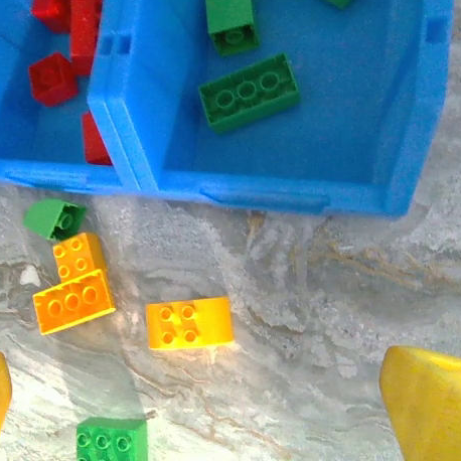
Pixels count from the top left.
How wide is the small green lego at pixel (52,218) from the gripper's point of view?
Options: 0.027 m | 0.042 m
0.042 m
Quick check: how far is the green brick at pixel (228,2) from the small green lego at pixel (52,218)?
Options: 0.329 m | 0.203 m
0.203 m
Camera distance of the small green lego at pixel (52,218)?
Options: 0.499 m | 0.179 m | 0.299 m
0.299 m
